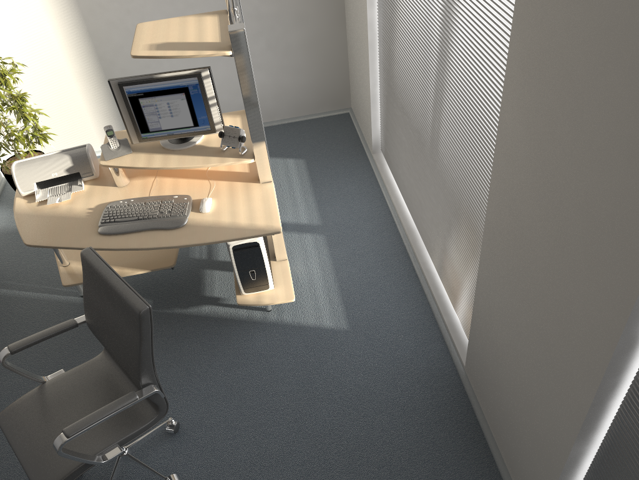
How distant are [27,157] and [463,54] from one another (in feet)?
11.5

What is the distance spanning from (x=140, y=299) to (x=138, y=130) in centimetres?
128

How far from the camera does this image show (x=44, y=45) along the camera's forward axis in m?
4.13

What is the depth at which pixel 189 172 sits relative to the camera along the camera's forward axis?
3.13m

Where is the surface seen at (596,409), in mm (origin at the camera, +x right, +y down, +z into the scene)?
(806, 494, 1612)

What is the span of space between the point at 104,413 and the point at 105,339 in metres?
0.36

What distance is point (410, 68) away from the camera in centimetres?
304

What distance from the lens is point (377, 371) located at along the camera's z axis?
290 centimetres

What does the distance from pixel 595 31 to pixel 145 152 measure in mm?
2385

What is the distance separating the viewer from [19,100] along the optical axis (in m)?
3.89

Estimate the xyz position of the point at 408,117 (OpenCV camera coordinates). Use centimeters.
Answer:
(52, -72, 325)

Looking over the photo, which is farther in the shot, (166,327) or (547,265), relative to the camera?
(166,327)

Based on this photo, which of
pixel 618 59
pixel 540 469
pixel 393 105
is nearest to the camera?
pixel 618 59

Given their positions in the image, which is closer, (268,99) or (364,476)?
(364,476)

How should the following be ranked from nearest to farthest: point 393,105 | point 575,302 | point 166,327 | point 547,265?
point 575,302 < point 547,265 < point 166,327 < point 393,105

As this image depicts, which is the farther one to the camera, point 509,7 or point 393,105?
point 393,105

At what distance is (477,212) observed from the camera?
239 centimetres

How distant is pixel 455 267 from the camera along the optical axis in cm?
287

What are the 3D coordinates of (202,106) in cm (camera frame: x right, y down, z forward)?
(-61, -70, 290)

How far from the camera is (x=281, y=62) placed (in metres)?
4.52

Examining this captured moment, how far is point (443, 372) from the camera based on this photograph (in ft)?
9.39

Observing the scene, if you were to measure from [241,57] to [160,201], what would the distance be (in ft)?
2.90

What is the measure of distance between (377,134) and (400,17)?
1.23 m
